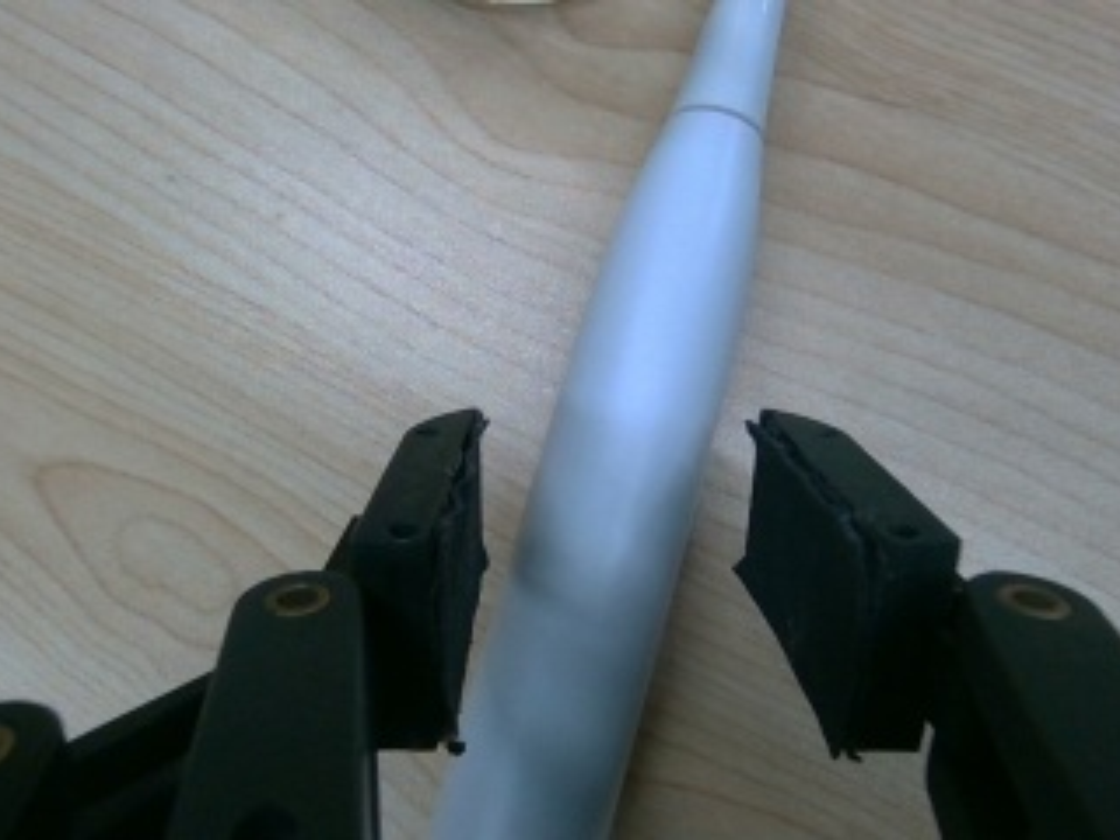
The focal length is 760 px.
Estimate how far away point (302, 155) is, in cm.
14.2
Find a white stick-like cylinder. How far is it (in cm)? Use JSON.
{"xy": [579, 624], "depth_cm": 10.8}
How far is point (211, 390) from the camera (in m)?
0.14
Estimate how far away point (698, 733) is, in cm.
12.1
